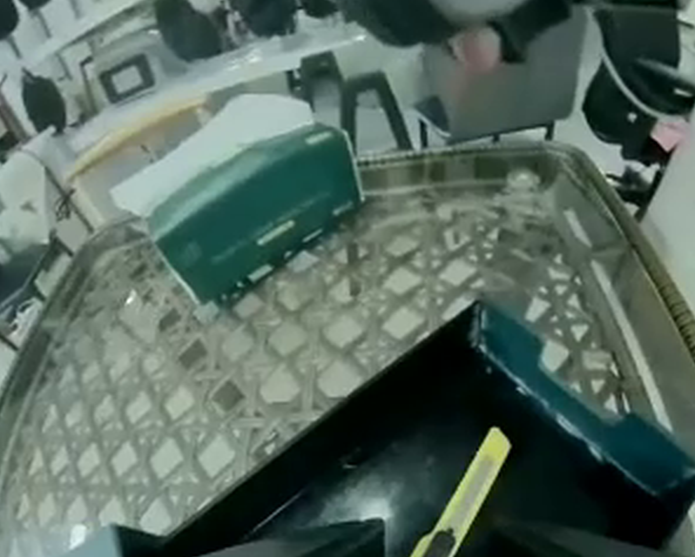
Which of these two is further from the camera: the spot @ (611, 440), the spot at pixel (297, 360)? Answer: the spot at pixel (297, 360)
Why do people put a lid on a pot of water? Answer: A lid traps heat, so the water boils faster.
Give me the depth of the spot at pixel (275, 412). A rough figure will do. Answer: 9 inches
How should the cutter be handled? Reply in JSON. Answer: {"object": "yellow cutter", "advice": "Grip it by the handle and keep the blade retracted."}
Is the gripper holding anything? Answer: No, the gripper doesn't appear to be holding anything.
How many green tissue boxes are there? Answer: Just one
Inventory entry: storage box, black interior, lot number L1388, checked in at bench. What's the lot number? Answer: The lot number is L1388.
Which is at less depth: the spot at pixel (231, 177) or the spot at pixel (505, 153)? Answer: the spot at pixel (231, 177)
